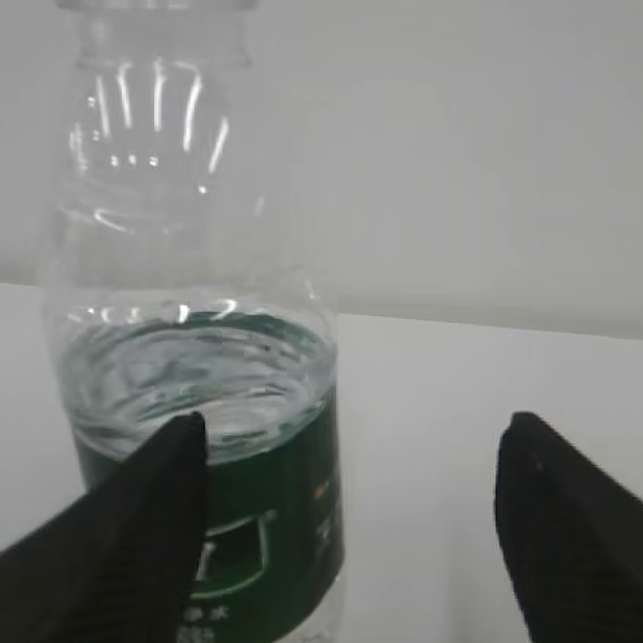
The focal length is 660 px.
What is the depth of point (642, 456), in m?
0.255
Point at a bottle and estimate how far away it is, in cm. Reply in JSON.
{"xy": [156, 160], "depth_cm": 34.9}
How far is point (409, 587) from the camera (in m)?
0.198
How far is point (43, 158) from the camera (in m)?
0.352
